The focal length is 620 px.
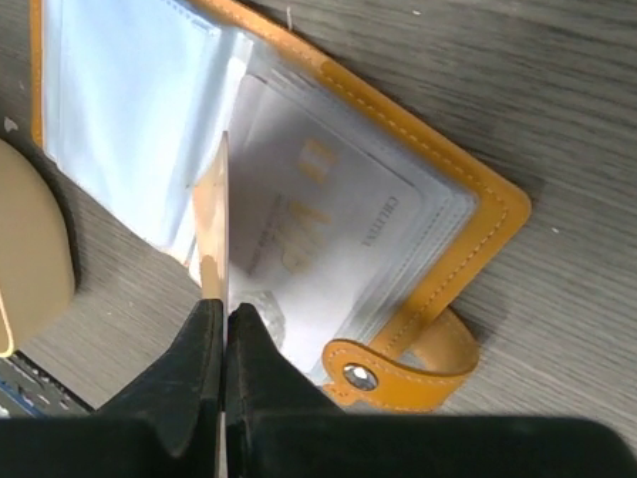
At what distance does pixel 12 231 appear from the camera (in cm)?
22.8

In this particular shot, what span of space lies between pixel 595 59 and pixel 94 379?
0.991ft

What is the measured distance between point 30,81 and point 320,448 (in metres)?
0.227

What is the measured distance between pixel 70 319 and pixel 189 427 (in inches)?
10.58

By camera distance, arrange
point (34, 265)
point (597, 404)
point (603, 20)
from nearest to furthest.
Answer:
1. point (603, 20)
2. point (597, 404)
3. point (34, 265)

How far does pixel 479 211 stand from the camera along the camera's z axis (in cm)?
14.1

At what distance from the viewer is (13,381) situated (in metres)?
0.425

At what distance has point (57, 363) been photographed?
14.08 inches

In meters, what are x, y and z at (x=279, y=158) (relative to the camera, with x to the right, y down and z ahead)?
(-0.011, -0.021, 0.158)

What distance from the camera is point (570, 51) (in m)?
0.121

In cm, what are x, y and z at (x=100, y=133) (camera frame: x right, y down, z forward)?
(-7.3, -3.5, 19.6)

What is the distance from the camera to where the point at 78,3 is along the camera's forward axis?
0.168 m

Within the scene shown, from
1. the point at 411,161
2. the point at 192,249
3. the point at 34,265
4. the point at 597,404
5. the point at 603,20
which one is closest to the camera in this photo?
the point at 603,20

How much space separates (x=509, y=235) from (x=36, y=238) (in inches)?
7.28

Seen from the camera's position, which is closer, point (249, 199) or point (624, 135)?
point (624, 135)

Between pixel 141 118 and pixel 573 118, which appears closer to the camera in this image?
pixel 573 118

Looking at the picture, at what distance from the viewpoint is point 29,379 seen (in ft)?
1.324

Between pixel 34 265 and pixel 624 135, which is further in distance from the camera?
pixel 34 265

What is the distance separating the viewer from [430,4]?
13.0 cm

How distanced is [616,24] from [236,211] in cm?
10.2

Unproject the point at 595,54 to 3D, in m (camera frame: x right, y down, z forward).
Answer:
(0.050, -0.034, 0.119)

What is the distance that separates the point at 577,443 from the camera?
0.035m

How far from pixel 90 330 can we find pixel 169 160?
16.0 centimetres
